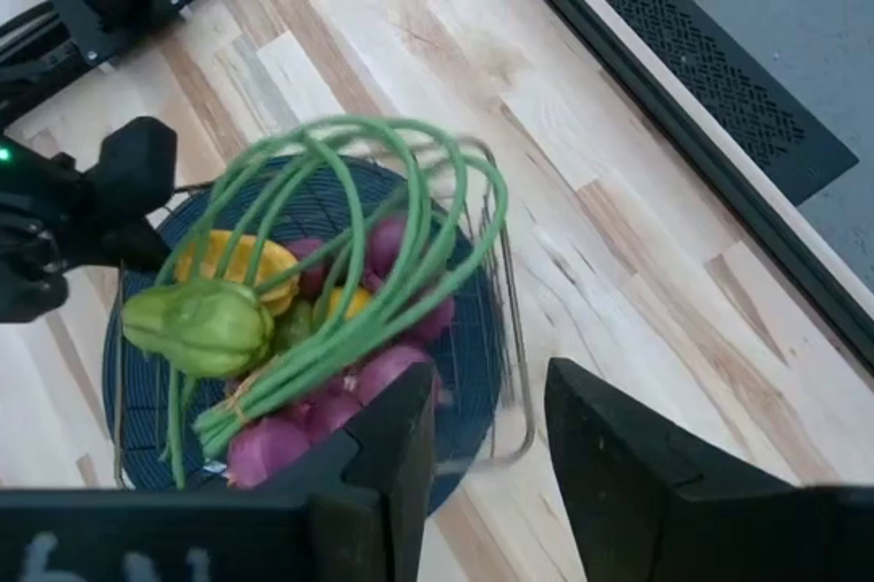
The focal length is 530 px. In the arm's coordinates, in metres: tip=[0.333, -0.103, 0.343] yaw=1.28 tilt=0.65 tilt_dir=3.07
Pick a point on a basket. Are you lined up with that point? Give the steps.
Basket: pixel (486, 409)
Going straight down, the gripper lands at: (519, 428)
Gap right in the image ≈ -0.025 m
Gap up in the image ≈ 0.014 m
Image right, in the arm's axes = (cos(yaw), sin(yaw)) = (cos(1.28), sin(1.28)) = (0.287, 0.958)
Image up, in the arm's axes = (-sin(yaw), cos(yaw)) = (-0.958, 0.287)
Move = gap right · image right + gap up · image up = -0.025 · (0.287, 0.958) + 0.014 · (-0.958, 0.287) = (-0.021, -0.020) m
Goal = tip + move = (0.333, -0.103) + (-0.021, -0.020) = (0.312, -0.123) m
Length of the move = √((-0.021)² + (-0.020)²) = 0.029 m
Lined up (within 0.02 m)? 0.029 ≥ 0.02, so no
